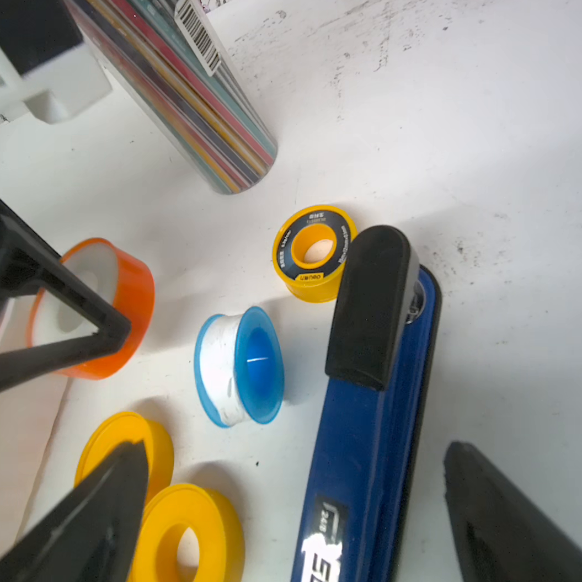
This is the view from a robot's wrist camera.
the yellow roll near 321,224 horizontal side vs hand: right
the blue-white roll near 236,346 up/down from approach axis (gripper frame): 2.6 cm down
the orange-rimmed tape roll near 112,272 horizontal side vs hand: left
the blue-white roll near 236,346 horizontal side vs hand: left
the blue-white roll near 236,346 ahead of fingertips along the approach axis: 7.4 cm
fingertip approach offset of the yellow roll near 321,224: 14.9 cm
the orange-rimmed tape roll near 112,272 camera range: 20.0 cm
